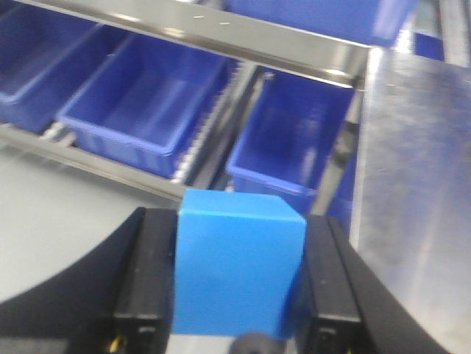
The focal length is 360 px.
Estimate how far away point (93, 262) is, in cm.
8.3
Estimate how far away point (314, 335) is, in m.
0.080
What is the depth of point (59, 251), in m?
1.072
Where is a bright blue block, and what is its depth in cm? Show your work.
Position in the image: (237, 273)
Opposite edges: (235, 335), (243, 193)
Size in pixels = sqrt((243 - 235)**2 + (335 - 193)**2) = 142 px
Physical size ~ 4.2 cm
Depth = focal length * physical size / size in pixels = 360 * 4.2 / 142 = 10.6 cm
